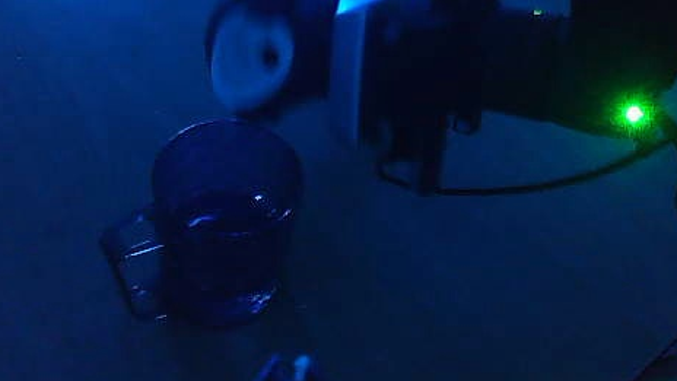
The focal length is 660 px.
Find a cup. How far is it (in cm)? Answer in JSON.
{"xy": [200, 254], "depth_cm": 33.1}
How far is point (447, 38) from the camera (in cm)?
32.0
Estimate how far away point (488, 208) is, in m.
0.487
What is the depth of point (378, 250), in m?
0.444
